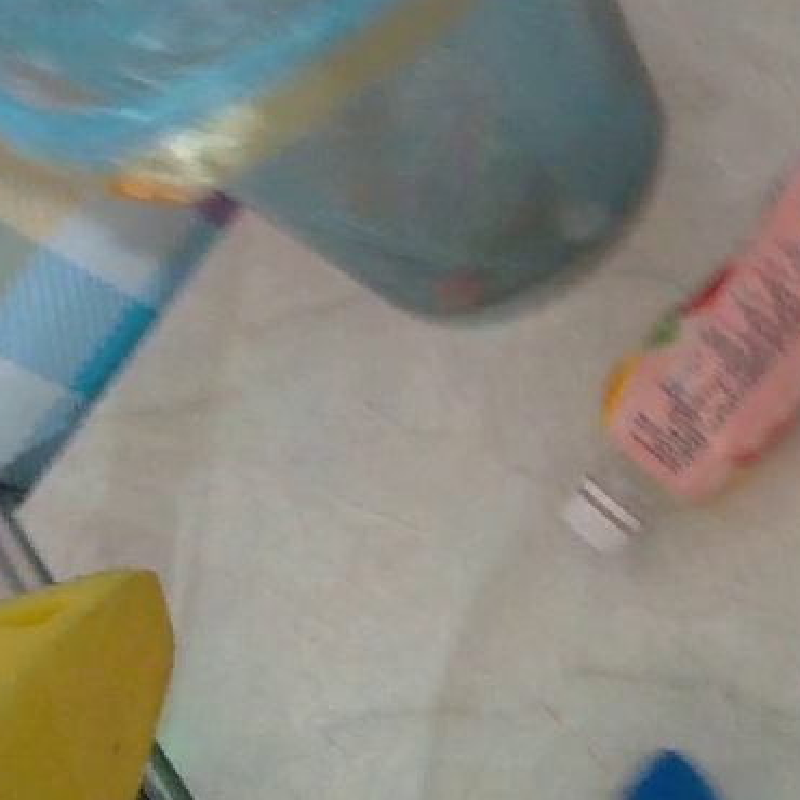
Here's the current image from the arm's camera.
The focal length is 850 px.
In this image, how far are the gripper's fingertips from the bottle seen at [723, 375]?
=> Approximately 0.266 m.
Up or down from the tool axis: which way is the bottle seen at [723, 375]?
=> Down.
